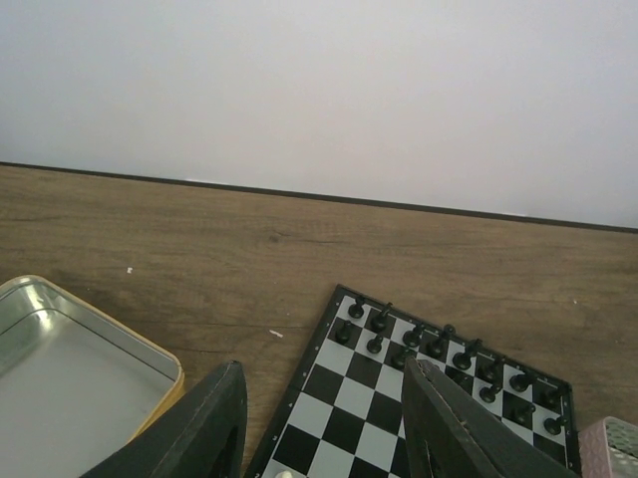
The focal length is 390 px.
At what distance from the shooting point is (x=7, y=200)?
0.479 meters

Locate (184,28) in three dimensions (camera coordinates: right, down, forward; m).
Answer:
(-0.160, -0.248, 0.448)

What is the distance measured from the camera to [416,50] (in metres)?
0.488

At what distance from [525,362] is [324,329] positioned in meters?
0.245

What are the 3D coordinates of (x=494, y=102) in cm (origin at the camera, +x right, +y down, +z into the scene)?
(24.2, -19.8, 54.6)

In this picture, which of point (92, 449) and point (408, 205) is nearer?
point (92, 449)

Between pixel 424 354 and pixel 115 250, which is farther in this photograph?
pixel 115 250

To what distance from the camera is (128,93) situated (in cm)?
49.6

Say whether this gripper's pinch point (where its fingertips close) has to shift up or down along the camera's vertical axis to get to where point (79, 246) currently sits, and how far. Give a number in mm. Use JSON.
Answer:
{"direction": "up", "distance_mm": 30}

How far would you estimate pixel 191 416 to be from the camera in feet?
0.216

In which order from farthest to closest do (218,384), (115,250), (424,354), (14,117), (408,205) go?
(408,205) > (14,117) > (115,250) > (424,354) > (218,384)

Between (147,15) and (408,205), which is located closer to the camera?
(147,15)

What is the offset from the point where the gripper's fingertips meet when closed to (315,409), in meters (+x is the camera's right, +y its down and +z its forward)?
(-0.007, 0.117, 0.257)

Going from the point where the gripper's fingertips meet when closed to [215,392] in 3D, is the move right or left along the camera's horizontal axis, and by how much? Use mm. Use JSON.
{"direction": "left", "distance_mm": 21}

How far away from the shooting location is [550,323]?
50.8cm

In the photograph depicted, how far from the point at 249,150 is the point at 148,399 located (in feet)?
1.176

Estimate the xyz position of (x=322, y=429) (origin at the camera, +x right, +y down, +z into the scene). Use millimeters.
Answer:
(-1, 165, 341)

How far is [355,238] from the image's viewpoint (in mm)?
553

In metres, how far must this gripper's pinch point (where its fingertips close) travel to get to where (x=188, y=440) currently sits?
0.041

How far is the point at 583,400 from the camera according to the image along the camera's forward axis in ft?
1.419

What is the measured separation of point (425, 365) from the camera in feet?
0.284

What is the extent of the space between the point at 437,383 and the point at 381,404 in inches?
12.54

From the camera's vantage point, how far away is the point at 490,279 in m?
0.546

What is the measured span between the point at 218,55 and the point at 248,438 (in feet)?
1.398

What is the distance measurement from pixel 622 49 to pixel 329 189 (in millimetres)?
436

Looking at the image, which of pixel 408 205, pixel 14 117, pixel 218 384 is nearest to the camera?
pixel 218 384

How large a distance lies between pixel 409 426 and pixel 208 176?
558mm
